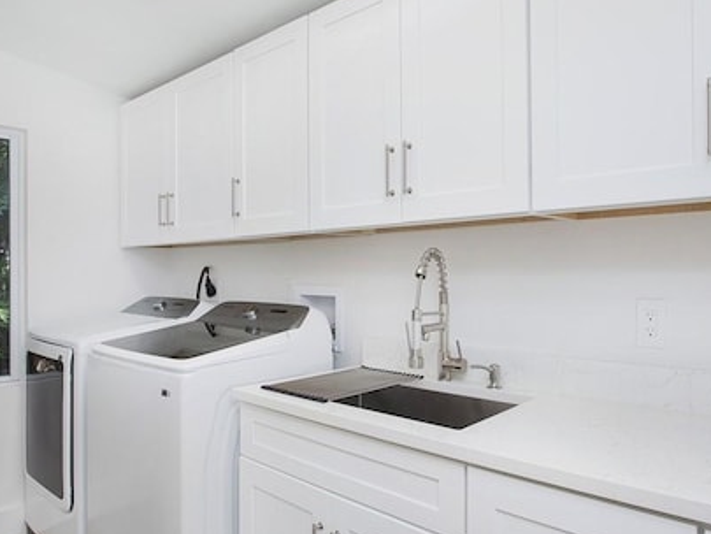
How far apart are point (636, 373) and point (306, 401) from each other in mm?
920

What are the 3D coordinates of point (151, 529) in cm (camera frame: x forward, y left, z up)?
(184, 67, -87)

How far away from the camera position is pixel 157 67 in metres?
2.76

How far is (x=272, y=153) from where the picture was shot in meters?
2.11

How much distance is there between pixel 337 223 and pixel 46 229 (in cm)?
184

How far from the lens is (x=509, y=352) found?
1.75m

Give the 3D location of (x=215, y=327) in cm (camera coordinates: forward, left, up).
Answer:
(232, 58, -25)

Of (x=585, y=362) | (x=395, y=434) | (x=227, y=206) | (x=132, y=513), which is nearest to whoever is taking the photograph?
(x=395, y=434)

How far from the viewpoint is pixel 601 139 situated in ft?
4.17

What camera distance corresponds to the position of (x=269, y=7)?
7.05 feet

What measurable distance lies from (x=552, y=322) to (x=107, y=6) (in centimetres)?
214

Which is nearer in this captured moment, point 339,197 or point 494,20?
point 494,20

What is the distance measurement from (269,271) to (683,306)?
1759 millimetres

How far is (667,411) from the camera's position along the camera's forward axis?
141cm

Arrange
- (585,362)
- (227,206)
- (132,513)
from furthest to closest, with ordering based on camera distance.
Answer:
1. (227,206)
2. (132,513)
3. (585,362)

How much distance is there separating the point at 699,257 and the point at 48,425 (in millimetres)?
2600

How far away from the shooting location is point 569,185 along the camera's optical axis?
52.1 inches

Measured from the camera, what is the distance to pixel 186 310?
267 centimetres

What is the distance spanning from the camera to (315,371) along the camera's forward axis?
6.95ft

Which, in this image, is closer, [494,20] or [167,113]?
[494,20]

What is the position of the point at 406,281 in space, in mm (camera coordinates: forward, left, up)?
(2046, -191, -56)

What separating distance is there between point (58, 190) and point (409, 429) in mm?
2458

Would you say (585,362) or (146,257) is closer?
(585,362)
